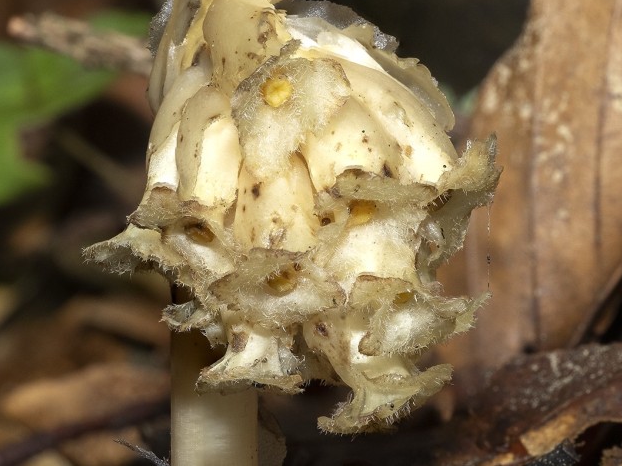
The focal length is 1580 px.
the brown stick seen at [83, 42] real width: 0.4 centimeters.
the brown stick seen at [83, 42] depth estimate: 15.3 centimeters.
